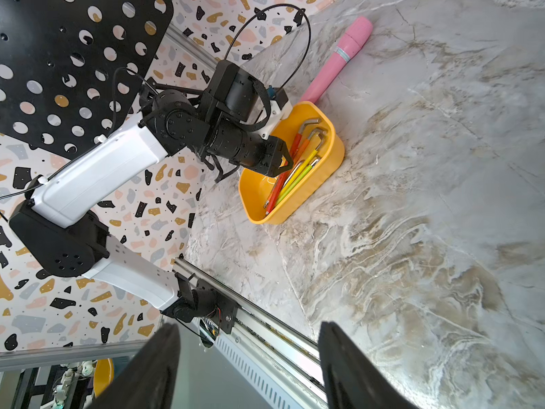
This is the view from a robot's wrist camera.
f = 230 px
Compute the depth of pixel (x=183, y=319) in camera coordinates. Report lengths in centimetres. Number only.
53.3
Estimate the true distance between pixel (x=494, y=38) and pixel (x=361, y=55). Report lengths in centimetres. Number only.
19.9
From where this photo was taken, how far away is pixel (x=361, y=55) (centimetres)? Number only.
47.9
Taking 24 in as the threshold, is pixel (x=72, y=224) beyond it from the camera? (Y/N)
N
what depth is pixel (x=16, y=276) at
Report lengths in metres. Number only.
0.538
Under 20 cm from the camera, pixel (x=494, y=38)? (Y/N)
N
